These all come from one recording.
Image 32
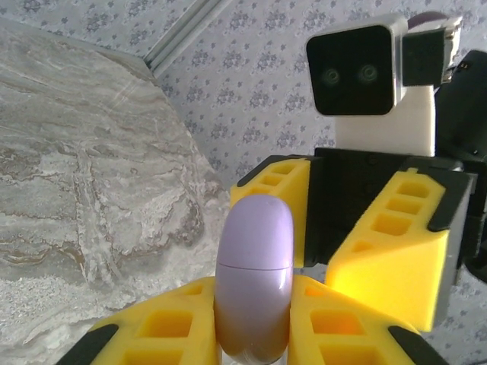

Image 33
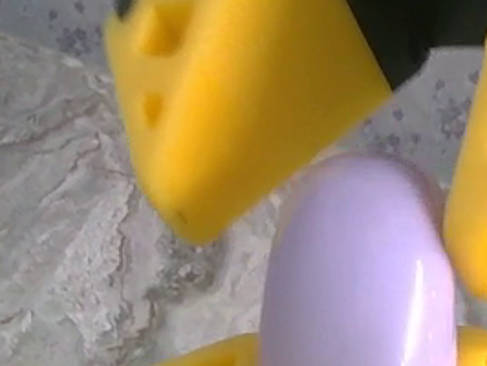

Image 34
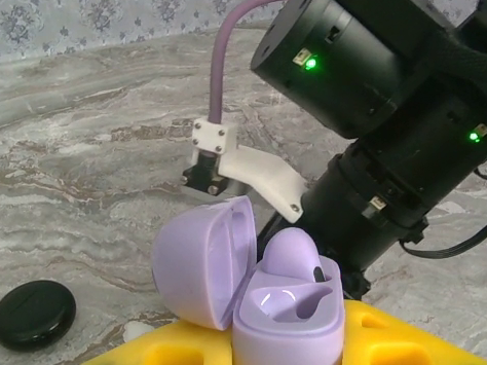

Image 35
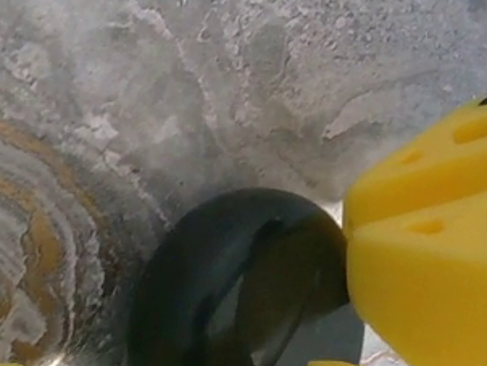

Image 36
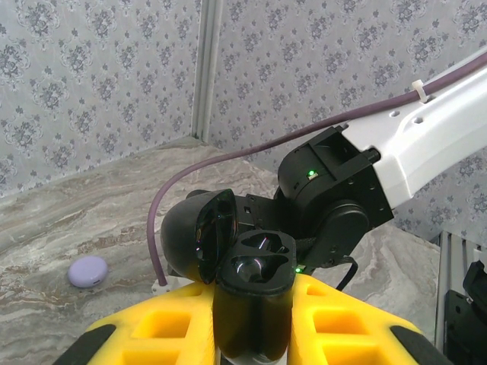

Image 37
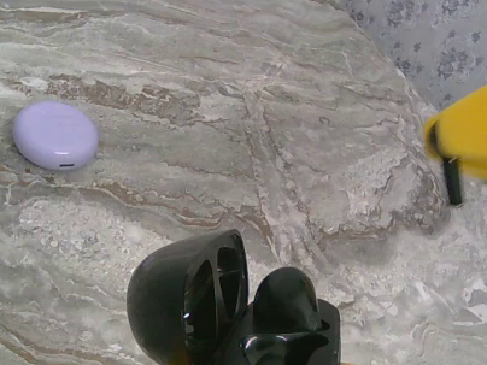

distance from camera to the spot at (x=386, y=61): 66.0 centimetres.
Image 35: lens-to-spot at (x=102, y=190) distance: 10.1 centimetres.
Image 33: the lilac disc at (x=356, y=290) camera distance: 6.6 centimetres.
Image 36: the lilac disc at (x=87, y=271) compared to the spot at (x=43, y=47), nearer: The lilac disc at (x=87, y=271).
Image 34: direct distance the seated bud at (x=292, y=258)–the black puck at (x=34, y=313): 25.8 centimetres.
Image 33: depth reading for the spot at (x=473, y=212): 6.8 centimetres.
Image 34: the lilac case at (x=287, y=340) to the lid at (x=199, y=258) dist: 1.8 centimetres.
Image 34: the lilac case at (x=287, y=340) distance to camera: 6.0 centimetres.
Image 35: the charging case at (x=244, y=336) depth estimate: 9.6 centimetres.
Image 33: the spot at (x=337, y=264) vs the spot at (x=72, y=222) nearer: The spot at (x=337, y=264).
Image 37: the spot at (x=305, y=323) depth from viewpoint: 7.5 centimetres.
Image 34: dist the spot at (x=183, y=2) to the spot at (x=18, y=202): 46.5 centimetres.
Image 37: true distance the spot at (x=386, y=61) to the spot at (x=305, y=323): 64.3 centimetres.
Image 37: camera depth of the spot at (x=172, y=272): 6.7 centimetres.
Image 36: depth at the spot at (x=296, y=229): 19.9 centimetres.
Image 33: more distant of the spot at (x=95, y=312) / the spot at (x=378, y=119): The spot at (x=378, y=119).
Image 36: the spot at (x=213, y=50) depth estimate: 85.0 centimetres.
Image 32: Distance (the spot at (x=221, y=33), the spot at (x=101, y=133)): 40.6 centimetres.
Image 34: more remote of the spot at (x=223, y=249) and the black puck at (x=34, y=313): The black puck at (x=34, y=313).
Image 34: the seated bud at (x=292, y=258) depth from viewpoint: 7.7 centimetres.
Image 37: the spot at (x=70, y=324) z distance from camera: 24.0 centimetres.
